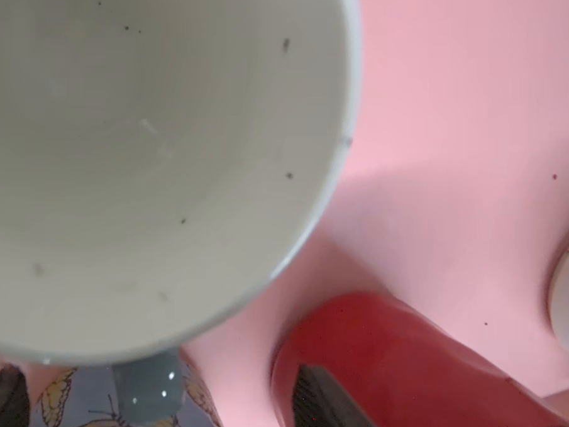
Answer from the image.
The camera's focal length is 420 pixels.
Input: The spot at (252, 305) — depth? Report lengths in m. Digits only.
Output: 0.205
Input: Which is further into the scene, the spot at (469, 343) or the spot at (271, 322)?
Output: spot at (469, 343)
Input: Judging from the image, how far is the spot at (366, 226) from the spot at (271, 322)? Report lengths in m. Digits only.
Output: 0.061
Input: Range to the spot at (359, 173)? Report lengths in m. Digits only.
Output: 0.208
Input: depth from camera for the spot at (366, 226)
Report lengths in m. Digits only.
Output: 0.219
